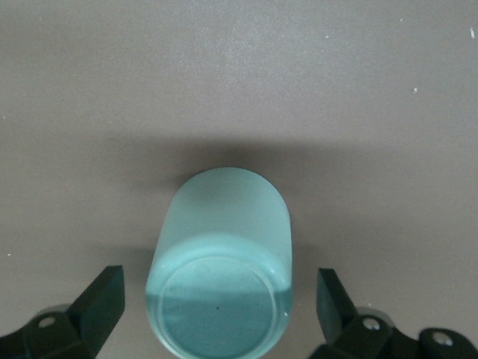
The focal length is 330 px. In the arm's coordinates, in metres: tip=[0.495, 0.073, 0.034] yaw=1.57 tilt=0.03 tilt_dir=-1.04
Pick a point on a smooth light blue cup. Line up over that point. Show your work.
Smooth light blue cup: at (219, 286)
Spot straight below the gripper: (223, 276)
Gap right in the image ≈ 0.003 m
Gap up in the image ≈ 0.019 m (measured in the arm's xy plane; from this camera angle, the point appears below the landing spot)
Image right, in the arm's axes = (cos(yaw), sin(yaw)) = (cos(1.57), sin(1.57)) = (0.001, 1.000)
Image up, in the arm's axes = (-sin(yaw), cos(yaw)) = (-1.000, 0.001)
Move = gap right × image right + gap up × image up = 0.003 × (0.001, 1.000) + 0.019 × (-1.000, 0.001) = (-0.019, 0.003) m
Goal = tip + move = (0.495, 0.073) + (-0.019, 0.003) = (0.476, 0.076) m
Distance to move = √((-0.019)² + 0.003²) = 0.019 m
Lined up before moving (within 0.02 m)? 0.019 < 0.02, so yes
